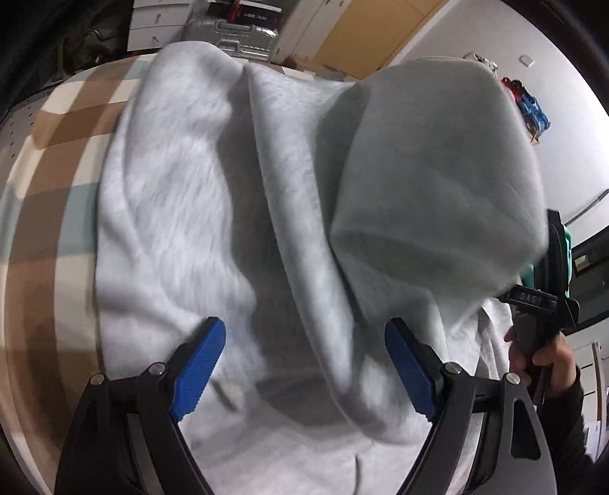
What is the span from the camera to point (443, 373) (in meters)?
0.069

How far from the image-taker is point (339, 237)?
0.131 metres

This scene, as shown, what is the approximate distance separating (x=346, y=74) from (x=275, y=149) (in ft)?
7.206

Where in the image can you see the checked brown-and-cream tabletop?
[50, 159]

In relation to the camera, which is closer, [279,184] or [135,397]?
[135,397]

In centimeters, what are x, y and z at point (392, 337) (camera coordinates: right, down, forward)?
(4.4, 3.8, 10.5)

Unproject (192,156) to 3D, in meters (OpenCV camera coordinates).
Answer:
(-0.062, -0.058, 0.111)

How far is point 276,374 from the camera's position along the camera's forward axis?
12.3cm

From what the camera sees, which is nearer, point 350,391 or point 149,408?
point 149,408

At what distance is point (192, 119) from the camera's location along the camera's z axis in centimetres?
11.2

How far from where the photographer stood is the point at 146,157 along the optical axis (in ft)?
0.320

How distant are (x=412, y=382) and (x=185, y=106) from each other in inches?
7.49

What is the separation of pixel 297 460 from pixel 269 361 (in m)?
0.072

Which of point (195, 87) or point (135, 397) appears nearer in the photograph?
point (135, 397)

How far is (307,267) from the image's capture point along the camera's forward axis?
10.8 centimetres

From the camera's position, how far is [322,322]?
10.6cm

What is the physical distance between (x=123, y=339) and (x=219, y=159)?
0.108 meters

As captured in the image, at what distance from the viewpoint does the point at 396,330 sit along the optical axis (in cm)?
10.2
